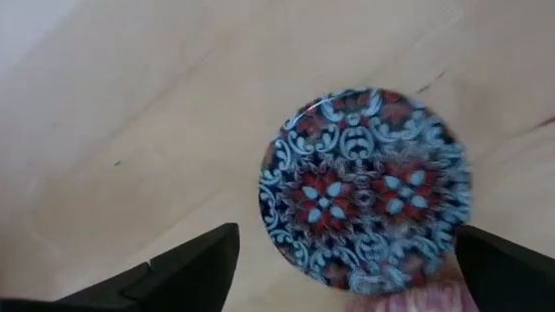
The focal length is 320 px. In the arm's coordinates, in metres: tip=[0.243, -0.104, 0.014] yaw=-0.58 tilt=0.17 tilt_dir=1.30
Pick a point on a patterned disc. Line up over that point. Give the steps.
Patterned disc: pixel (365, 191)
Going straight down, the gripper lands at: (346, 238)
Error right in the picture ≈ 0.005 m
Error up in the picture ≈ 0.019 m
Picture right, in the arm's axes = (cos(yaw), sin(yaw)) = (cos(-0.58), sin(-0.58)) = (0.836, -0.548)
Picture up, in the arm's axes = (-sin(yaw), cos(yaw)) = (0.548, 0.836)
Move = error right × picture right + error up × picture up = 0.005 × (0.836, -0.548) + 0.019 × (0.548, 0.836) = (0.015, 0.013) m
Target = tip + move = (0.243, -0.104) + (0.015, 0.013) = (0.258, -0.091) m
Distance to move = √(0.015² + 0.013²) = 0.01985 m
Lined up to begin with (within 0.02 m)? 0.01985 < 0.02, so yes
